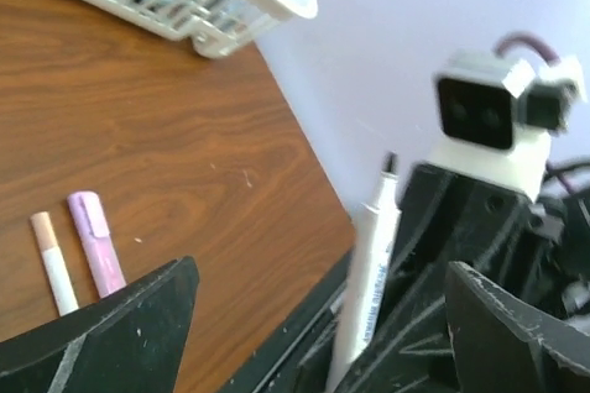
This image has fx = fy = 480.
Prompt: In photo terms, if a rope tied to the pink pen near (84, 203) is pulled rightwards, does the pink pen near (84, 203) move toward the centre or away from the centre?
a: toward the centre b: away from the centre
Response: a

Prompt: Does nudging the white pen near (379, 218) toward the right edge of the picture mean closing in on the pink pen near (84, 203) sideways?
a: no b: yes
Response: a

